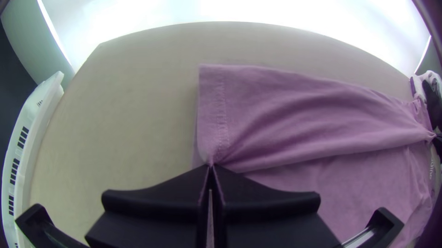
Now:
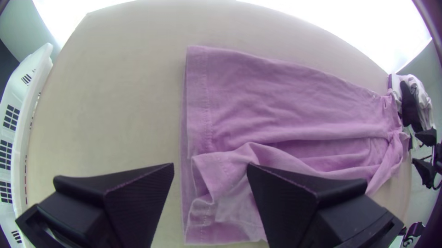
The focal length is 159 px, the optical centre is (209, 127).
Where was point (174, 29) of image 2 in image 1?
[184, 48]
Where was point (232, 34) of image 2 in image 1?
[245, 49]
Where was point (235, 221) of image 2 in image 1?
out of view
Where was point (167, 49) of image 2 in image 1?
[177, 68]
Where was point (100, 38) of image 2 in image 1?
[109, 62]
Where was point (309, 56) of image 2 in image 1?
[330, 64]
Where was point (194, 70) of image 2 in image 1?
[206, 88]
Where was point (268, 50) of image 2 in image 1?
[287, 62]
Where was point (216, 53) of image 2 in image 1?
[229, 68]
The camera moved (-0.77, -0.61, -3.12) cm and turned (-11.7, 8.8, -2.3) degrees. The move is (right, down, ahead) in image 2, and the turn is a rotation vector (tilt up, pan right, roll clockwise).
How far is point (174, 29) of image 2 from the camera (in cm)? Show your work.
In image 1: (184, 48)
Lens distortion: too large to triangulate
Depth ≈ 21.0 cm
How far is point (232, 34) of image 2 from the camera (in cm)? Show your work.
In image 1: (245, 49)
Lens distortion: too large to triangulate
Depth ≈ 21.6 cm
